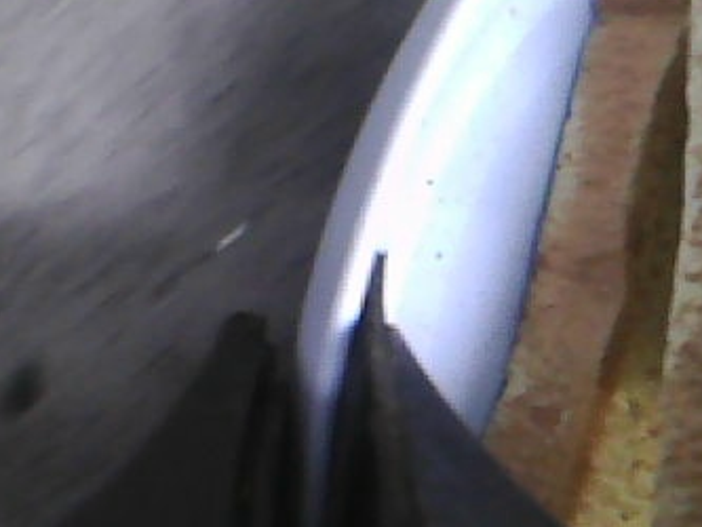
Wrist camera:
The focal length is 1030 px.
i need the depth for the spot at (492, 435)
Measure in centimeters. Reply in plain English.
15.0 cm.

i need the depth for the spot at (306, 43)
Measure in centimeters. Reply in plain English.
18.9 cm.

i need the depth for the spot at (190, 243)
Measure in centimeters. Reply in plain English.
17.5 cm.

